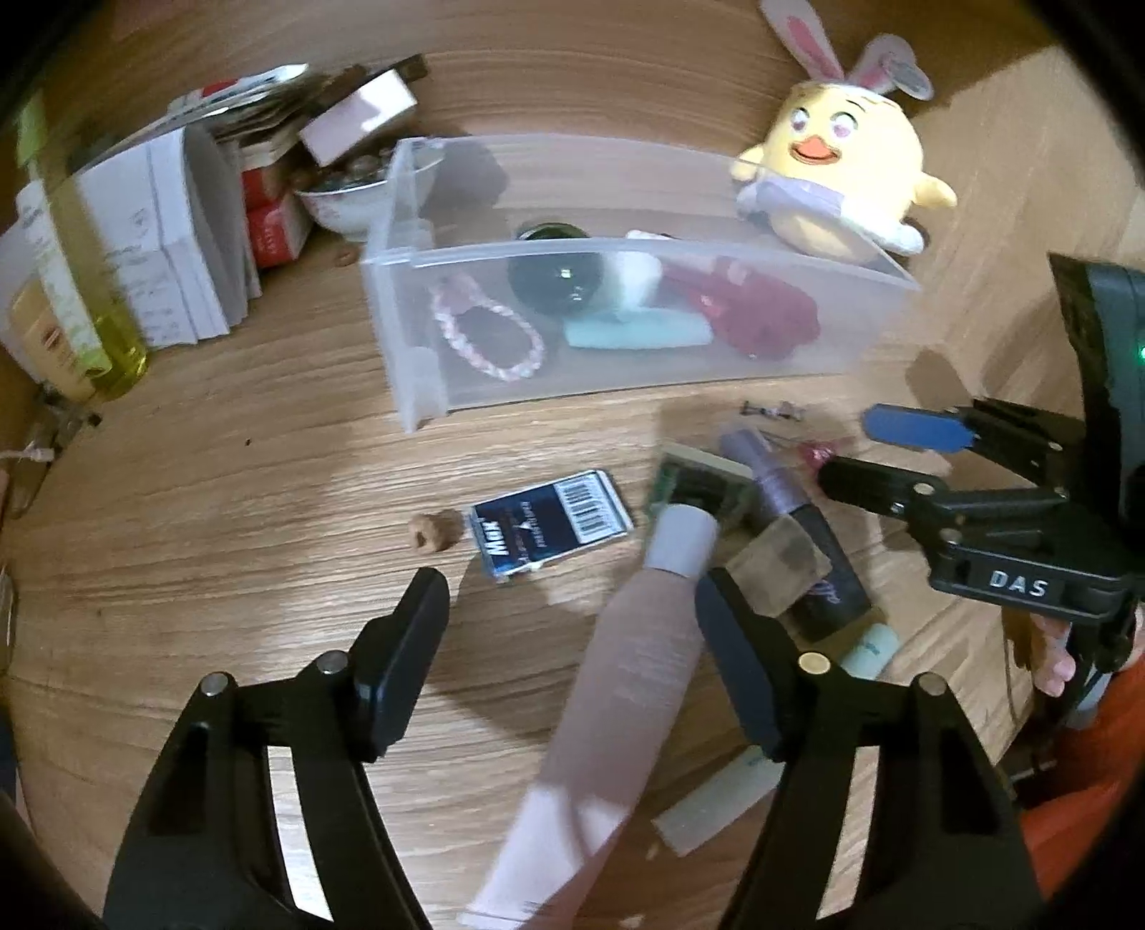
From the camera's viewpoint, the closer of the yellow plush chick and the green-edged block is the green-edged block.
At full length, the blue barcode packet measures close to 0.05 metres.
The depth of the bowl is 0.20 metres.
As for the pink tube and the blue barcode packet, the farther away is the blue barcode packet.
